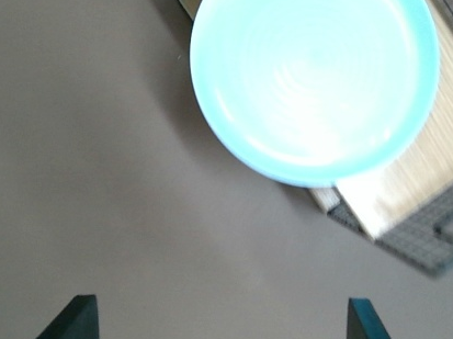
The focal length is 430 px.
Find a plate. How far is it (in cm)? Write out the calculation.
Location: (314, 59)
Opposite edges: (199, 102), (429, 10)
Size in pixels = sqrt((429 - 199)^2 + (102 - 10)^2) = 248 px
True size ≈ 17.2 cm
Distance = focal length * true size / size in pixels = 430 * 17.2 / 248 = 29.8 cm
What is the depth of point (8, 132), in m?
0.460
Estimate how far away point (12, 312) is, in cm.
46.3
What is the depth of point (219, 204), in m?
0.481
